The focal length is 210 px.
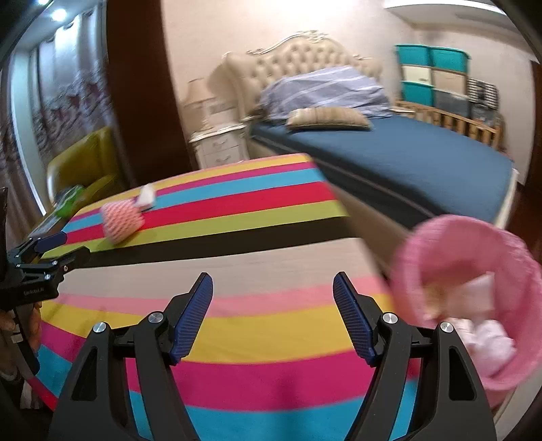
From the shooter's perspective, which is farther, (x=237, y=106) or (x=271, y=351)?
(x=237, y=106)

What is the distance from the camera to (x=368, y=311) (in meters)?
0.078

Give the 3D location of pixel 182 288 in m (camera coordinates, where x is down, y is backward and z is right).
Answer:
(0.070, -0.204, -0.099)

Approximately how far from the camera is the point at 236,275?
8.38 inches

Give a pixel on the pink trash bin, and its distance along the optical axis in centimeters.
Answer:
(440, 244), 18.8 centimeters

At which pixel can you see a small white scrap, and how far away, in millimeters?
(147, 196), 377 millimeters

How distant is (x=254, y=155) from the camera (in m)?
1.867

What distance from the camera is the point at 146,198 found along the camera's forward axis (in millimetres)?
371

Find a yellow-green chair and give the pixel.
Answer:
[85, 163]

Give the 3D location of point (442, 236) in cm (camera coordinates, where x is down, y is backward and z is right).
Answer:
(1.5, -18.5, 20.0)

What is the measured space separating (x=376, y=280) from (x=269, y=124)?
1679 mm

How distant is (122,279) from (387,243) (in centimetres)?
81.0

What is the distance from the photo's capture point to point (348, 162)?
31.98 inches

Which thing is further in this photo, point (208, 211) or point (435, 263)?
point (208, 211)

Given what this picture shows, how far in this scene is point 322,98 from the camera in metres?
1.450

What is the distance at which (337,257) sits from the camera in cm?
21.3

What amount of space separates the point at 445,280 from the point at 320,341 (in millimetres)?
180

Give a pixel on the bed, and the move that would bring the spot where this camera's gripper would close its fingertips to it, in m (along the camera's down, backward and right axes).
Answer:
(407, 153), offset (-0.362, -0.649, 0.616)

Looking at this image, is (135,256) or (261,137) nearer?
(135,256)

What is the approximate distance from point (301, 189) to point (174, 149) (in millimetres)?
664

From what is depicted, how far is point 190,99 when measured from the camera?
1.454 m
